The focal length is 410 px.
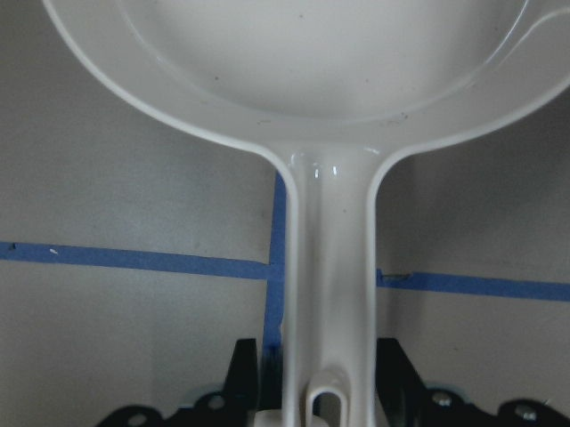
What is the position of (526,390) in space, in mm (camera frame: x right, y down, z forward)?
(133, 97, 228)

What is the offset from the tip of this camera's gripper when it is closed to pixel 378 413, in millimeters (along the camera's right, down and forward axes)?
(39, 53, 69)

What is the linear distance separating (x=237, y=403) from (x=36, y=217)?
15.9cm

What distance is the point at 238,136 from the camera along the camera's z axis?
0.139 metres

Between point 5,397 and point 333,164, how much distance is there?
0.765 ft

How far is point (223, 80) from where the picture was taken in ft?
0.640

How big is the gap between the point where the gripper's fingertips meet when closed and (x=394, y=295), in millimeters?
74

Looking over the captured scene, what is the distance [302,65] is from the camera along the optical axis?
7.58 inches

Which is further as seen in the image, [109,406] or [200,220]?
[109,406]

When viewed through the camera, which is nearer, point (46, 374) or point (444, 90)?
point (444, 90)

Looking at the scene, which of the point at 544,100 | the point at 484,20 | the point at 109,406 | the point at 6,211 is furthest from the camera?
the point at 109,406

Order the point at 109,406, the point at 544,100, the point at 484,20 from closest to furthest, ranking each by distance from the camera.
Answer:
1. the point at 544,100
2. the point at 484,20
3. the point at 109,406

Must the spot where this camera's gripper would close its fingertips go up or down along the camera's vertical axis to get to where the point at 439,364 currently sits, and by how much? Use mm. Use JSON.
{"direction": "down", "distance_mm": 24}

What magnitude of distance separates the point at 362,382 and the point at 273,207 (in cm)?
10.2

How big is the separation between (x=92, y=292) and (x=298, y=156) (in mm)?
150

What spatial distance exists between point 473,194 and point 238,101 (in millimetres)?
125

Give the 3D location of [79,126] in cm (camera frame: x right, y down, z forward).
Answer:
(-10.1, -4.3, 20.2)

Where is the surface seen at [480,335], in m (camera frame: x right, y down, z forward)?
(0.104, 0.065, 0.222)

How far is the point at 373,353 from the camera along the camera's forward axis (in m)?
0.127

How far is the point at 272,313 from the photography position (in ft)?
0.723

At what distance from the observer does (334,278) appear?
13.2 centimetres

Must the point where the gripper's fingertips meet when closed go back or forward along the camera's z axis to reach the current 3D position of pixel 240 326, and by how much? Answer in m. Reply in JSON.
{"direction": "forward", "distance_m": 0.062}

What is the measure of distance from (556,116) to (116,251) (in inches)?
8.99

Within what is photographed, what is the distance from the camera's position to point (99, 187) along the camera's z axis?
0.208 m

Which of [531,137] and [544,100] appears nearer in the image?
[544,100]

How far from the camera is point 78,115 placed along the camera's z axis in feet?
0.658

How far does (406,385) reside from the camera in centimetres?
12.1
